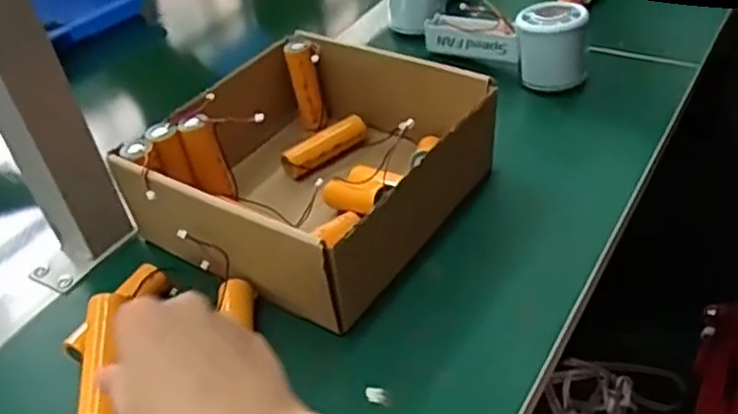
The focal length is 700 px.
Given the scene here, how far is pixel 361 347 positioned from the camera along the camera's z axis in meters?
0.406

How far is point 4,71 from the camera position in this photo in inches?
15.62

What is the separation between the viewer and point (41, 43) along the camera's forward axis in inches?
16.33

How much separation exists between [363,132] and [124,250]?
0.200 m

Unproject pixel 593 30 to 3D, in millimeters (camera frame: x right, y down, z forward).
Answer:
(212, -166, 660)

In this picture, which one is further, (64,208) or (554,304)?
(64,208)

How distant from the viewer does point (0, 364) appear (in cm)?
42.6

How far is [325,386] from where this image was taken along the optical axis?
1.264 ft

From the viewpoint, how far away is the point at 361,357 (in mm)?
401

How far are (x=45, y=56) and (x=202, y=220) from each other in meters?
0.135

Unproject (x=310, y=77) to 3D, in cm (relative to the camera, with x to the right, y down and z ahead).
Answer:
(-4.6, -10.3, 55.6)

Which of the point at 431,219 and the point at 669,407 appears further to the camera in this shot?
the point at 669,407

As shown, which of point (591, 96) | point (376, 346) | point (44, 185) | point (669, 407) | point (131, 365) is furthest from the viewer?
point (669, 407)

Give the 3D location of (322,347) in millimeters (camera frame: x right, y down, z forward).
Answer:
(-27, 81, 404)

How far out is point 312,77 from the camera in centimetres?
55.7

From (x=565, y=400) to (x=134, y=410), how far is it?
105.7 centimetres

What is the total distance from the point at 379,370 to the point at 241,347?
0.415ft

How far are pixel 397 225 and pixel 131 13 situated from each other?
0.547m

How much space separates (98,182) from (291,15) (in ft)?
4.242

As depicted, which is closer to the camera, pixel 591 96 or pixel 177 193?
pixel 177 193

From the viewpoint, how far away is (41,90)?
1.382ft

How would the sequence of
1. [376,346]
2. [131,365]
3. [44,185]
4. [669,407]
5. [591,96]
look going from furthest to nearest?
[669,407] → [591,96] → [44,185] → [376,346] → [131,365]

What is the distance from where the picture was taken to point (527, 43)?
58.8 centimetres
